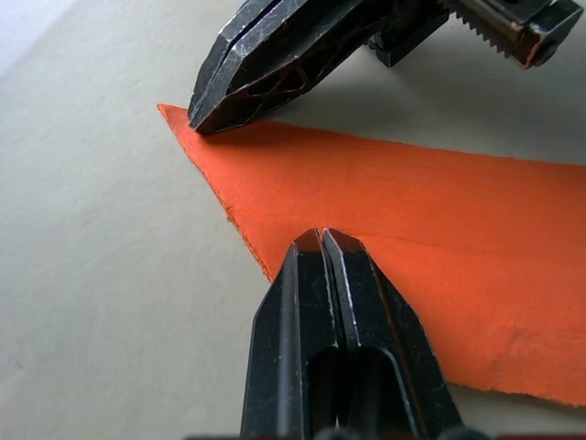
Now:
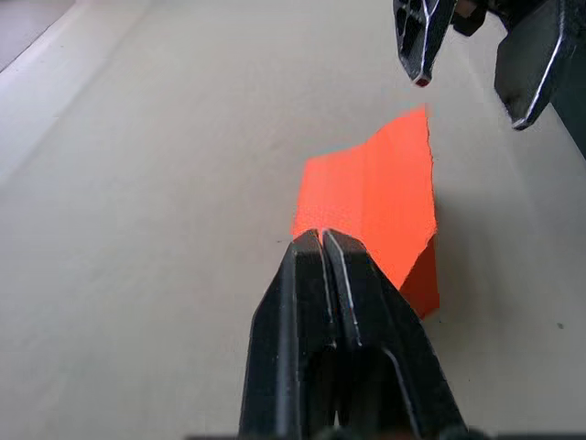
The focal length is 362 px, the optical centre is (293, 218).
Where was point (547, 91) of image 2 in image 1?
moved
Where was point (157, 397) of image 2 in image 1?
[149, 412]
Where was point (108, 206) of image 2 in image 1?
[119, 110]
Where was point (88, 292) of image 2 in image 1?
[75, 231]
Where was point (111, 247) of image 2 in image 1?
[115, 169]
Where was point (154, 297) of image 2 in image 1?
[165, 249]
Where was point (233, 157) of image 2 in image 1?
hidden
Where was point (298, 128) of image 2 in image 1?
hidden
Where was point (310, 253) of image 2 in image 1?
on the gripper
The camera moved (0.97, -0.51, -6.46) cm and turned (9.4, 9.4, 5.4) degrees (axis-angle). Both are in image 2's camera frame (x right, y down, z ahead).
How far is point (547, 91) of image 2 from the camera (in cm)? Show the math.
In image 1: it moved, so can't triangulate
Depth by eye ≈ 11.1 cm
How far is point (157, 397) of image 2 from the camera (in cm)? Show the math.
In image 1: (149, 412)
Lens distortion: small
Corrected for the turn = (149, 412) rotated by (-9.4, -9.4, -5.4) degrees = (78, 538)
Disparity in y = 538 − 397 = 141 px
Pixels from centre = 538 − 218 = 320 px
Depth = (focal length × move down − pixels from centre × move ahead) / disparity = (362 × (-0.51) − 320 × (-6.46)) / 141 = (-184.62 − (-2067.2)) / 141 = 1882.58 / 141 = 13.4 cm
